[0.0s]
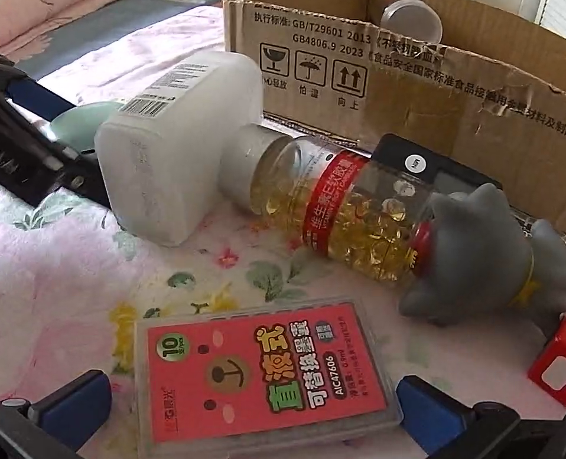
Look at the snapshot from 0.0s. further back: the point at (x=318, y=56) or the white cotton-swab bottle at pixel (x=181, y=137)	point at (x=318, y=56)
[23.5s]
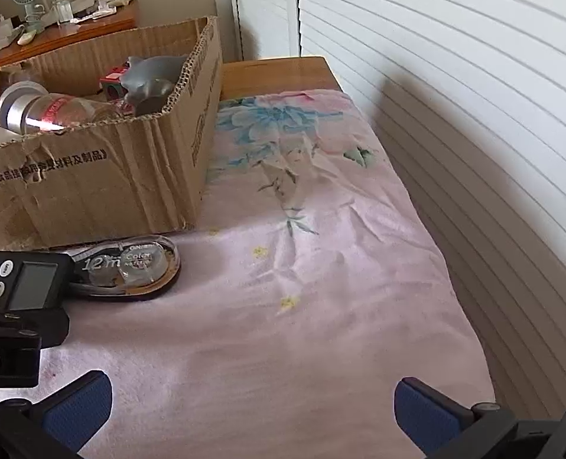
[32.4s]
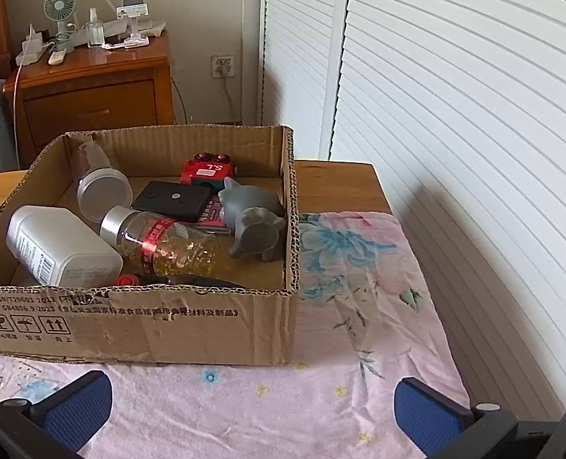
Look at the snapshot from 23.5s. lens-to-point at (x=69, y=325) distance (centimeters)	20
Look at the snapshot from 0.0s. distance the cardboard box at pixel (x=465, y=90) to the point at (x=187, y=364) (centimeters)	18
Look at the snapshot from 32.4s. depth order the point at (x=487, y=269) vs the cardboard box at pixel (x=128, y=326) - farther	point at (x=487, y=269)
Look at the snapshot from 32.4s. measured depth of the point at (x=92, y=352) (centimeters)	28
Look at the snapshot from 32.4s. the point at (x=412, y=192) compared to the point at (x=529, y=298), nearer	point at (x=529, y=298)
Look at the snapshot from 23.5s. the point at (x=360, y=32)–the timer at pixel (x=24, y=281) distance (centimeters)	51
